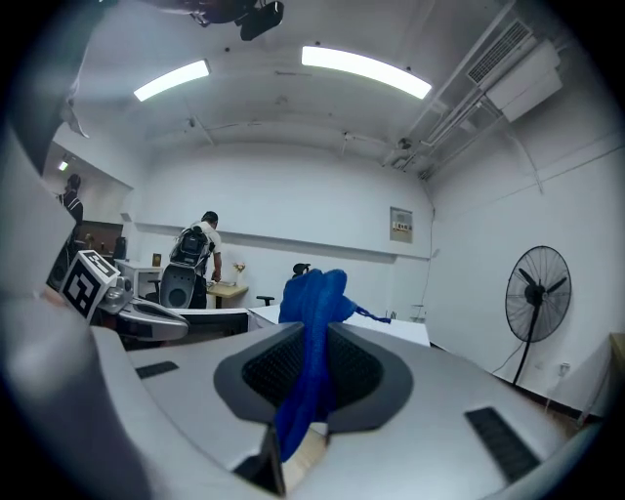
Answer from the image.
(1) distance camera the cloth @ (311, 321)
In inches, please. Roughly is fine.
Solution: 4 in
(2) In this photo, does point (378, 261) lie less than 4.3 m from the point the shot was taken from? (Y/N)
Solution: Y
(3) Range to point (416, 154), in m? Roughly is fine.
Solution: 1.90 m
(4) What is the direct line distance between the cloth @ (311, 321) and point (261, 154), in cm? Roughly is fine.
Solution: 268 cm
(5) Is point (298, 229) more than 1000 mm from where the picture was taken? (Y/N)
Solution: Y
